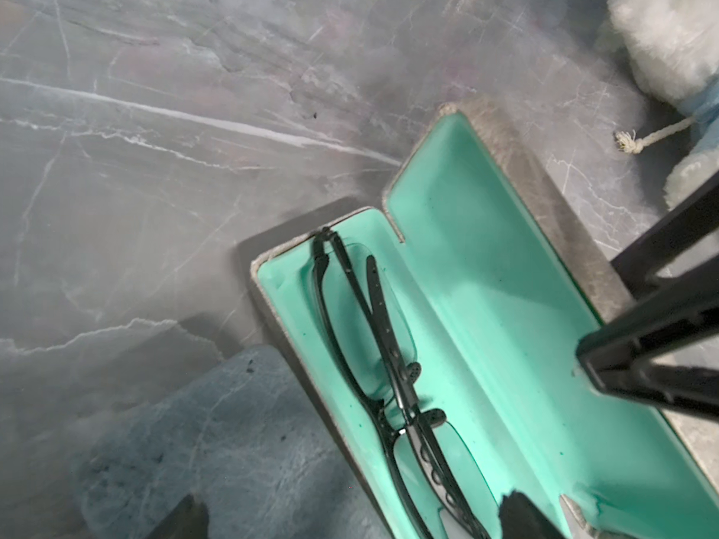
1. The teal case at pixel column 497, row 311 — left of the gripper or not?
no
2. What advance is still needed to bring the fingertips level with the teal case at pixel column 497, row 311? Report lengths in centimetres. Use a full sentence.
For the fingertips to be even with the teal case at pixel column 497, row 311, the arm must advance 7.0 cm.
